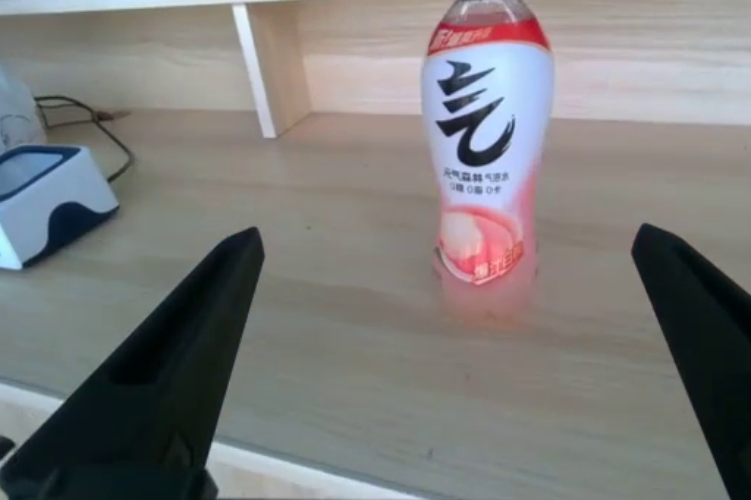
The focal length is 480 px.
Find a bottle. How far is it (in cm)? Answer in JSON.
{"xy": [487, 72], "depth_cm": 20.2}
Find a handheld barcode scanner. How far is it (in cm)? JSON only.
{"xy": [28, 203], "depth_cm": 38.7}
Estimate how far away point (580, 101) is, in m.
0.582
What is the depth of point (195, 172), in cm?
54.8
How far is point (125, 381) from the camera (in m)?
0.076
